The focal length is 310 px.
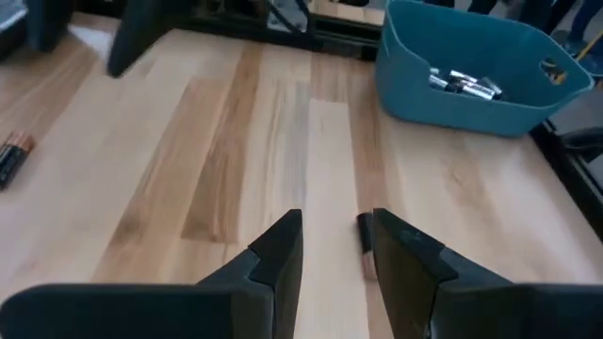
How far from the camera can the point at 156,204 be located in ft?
0.734

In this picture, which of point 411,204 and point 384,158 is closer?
point 411,204

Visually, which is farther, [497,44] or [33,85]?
[497,44]

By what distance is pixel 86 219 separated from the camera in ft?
0.681

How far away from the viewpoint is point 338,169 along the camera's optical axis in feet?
0.906

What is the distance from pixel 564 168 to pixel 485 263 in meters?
0.171

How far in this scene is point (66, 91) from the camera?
28.4cm

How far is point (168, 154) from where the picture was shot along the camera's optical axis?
25.6 centimetres

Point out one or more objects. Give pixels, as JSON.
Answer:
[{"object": "small dark battery", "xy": [365, 234]}]

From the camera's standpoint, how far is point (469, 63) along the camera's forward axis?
0.407m

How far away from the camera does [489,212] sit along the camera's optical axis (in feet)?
0.892

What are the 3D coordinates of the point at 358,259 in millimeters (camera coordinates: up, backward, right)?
(-64, -222, 38)

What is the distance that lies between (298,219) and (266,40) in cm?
36.0

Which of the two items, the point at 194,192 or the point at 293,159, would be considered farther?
the point at 293,159

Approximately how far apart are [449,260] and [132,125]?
0.283 meters

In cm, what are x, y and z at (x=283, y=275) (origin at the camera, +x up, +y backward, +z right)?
(-2.4, -7.0, -0.5)

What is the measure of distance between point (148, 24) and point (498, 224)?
12.04 inches

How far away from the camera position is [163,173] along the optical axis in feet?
0.795
